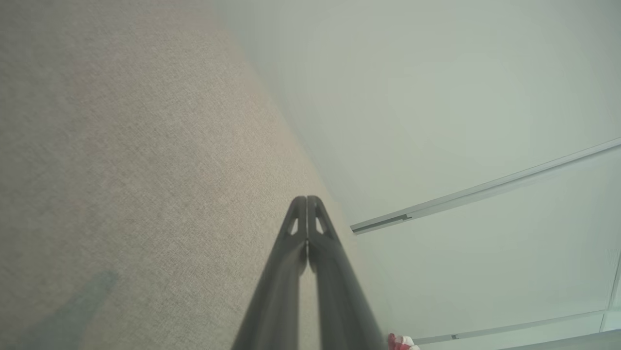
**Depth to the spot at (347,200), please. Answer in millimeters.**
950 millimetres

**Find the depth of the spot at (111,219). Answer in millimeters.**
145 millimetres

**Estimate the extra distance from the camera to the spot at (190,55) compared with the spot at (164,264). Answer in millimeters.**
100 millimetres

